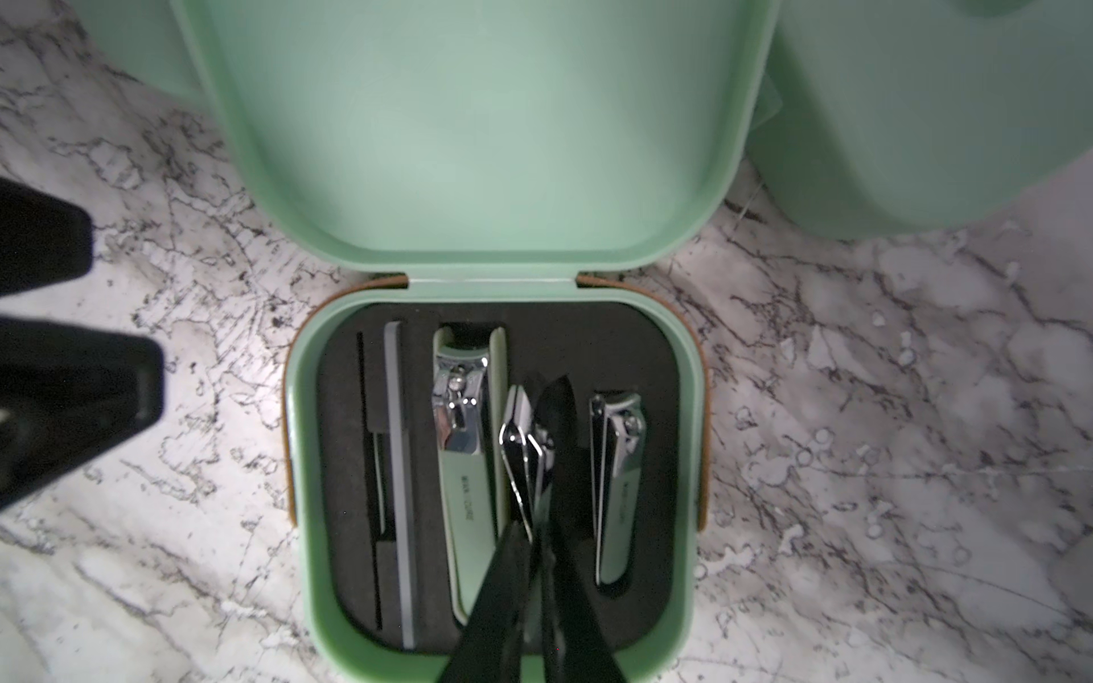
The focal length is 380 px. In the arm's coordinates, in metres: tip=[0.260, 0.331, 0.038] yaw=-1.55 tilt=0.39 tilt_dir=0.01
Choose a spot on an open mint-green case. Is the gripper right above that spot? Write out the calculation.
Open mint-green case: at (689, 472)
Spot straight below the gripper: (536, 550)
Error right in the image: about 0.041 m
Error up in the image: about 0.016 m
Image right, in the arm's axes = (cos(yaw), sin(yaw)) = (cos(-1.55), sin(-1.55)) = (0.021, -1.000)
Image up, in the arm's axes = (-sin(yaw), cos(yaw)) = (1.000, 0.021)
Move = error right * image right + error up * image up = 0.041 * (0.021, -1.000) + 0.016 * (1.000, 0.021) = (0.017, -0.041) m
Goal = tip + move = (0.260, 0.331) + (0.017, -0.041) = (0.277, 0.290) m
Length of the move = sqrt(0.017^2 + (-0.041)^2) = 0.044 m
Lined up (within 0.02 m)? 0.044 >= 0.02, so no
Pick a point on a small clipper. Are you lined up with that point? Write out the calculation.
Small clipper: at (615, 472)
Spot straight below the gripper: (536, 550)
Error right in the image: about 0.020 m
Error up in the image: about 0.017 m
Image right, in the arm's axes = (cos(yaw), sin(yaw)) = (cos(-1.55), sin(-1.55)) = (0.021, -1.000)
Image up, in the arm's axes = (-sin(yaw), cos(yaw)) = (1.000, 0.021)
Move = error right * image right + error up * image up = 0.020 * (0.021, -1.000) + 0.017 * (1.000, 0.021) = (0.017, -0.020) m
Goal = tip + move = (0.260, 0.331) + (0.017, -0.020) = (0.277, 0.311) m
Length of the move = sqrt(0.017^2 + (-0.020)^2) = 0.026 m
Lined up (within 0.02 m)? 0.026 >= 0.02, so no
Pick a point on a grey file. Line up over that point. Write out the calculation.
Grey file: at (400, 472)
Spot straight below the gripper: (536, 550)
Error right in the image: about -0.038 m
Error up in the image: about 0.013 m
Image right, in the arm's axes = (cos(yaw), sin(yaw)) = (cos(-1.55), sin(-1.55)) = (0.021, -1.000)
Image up, in the arm's axes = (-sin(yaw), cos(yaw)) = (1.000, 0.021)
Move = error right * image right + error up * image up = -0.038 * (0.021, -1.000) + 0.013 * (1.000, 0.021) = (0.012, 0.038) m
Goal = tip + move = (0.260, 0.331) + (0.012, 0.038) = (0.272, 0.369) m
Length of the move = sqrt(0.012^2 + 0.038^2) = 0.040 m
Already lined up (within 0.02 m)? 0.040 >= 0.02, so no
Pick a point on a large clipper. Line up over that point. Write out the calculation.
Large clipper: at (466, 461)
Spot straight below the gripper: (536, 550)
Error right in the image: about -0.019 m
Error up in the image: about 0.018 m
Image right, in the arm's axes = (cos(yaw), sin(yaw)) = (cos(-1.55), sin(-1.55)) = (0.021, -1.000)
Image up, in the arm's axes = (-sin(yaw), cos(yaw)) = (1.000, 0.021)
Move = error right * image right + error up * image up = -0.019 * (0.021, -1.000) + 0.018 * (1.000, 0.021) = (0.018, 0.019) m
Goal = tip + move = (0.260, 0.331) + (0.018, 0.019) = (0.278, 0.350) m
Length of the move = sqrt(0.018^2 + 0.019^2) = 0.026 m
Already lined up (within 0.02 m)? 0.026 >= 0.02, so no
